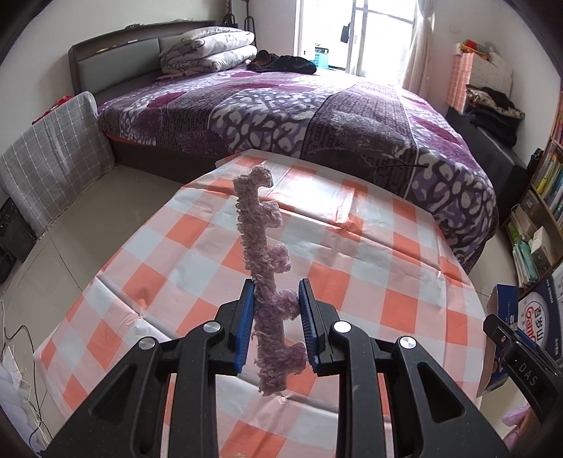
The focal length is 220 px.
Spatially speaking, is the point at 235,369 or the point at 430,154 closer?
the point at 235,369

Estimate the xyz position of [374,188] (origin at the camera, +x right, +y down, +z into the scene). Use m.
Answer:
(0.204, -0.093, 0.416)

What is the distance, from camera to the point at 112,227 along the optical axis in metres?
0.669

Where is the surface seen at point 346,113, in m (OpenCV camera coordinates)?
(0.176, -0.307, 0.476)

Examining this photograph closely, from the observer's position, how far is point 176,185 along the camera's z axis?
82.6 centimetres

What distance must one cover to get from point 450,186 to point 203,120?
26.46 inches

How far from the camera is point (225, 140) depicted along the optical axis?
553mm

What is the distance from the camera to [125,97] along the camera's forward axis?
87.0 cm

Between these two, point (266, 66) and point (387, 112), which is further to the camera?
point (266, 66)

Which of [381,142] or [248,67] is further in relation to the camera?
[248,67]

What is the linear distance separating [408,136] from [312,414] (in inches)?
23.09

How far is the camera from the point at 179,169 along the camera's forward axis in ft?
2.452

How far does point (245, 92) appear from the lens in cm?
59.1

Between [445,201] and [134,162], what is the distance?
1.261 metres

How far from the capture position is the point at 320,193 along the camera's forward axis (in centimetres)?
38.4

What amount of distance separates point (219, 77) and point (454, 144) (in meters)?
1.192

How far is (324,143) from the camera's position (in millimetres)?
452

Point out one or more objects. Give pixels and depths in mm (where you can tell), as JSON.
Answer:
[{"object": "checked table", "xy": [183, 267], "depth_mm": 281}, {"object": "grey checked cover", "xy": [52, 155]}, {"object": "fuzzy pink-purple notched foam strip", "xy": [262, 246], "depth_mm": 126}, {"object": "purple patterned cover", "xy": [316, 112], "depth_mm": 471}]
